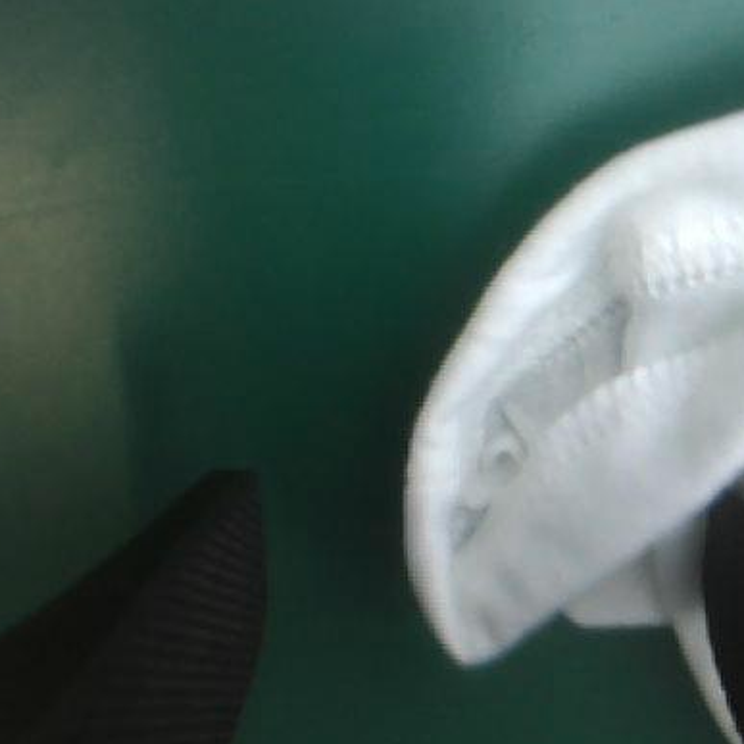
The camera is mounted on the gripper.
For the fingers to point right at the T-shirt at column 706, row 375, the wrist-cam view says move up.
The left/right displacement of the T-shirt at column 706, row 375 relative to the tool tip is 0.03 meters to the right.
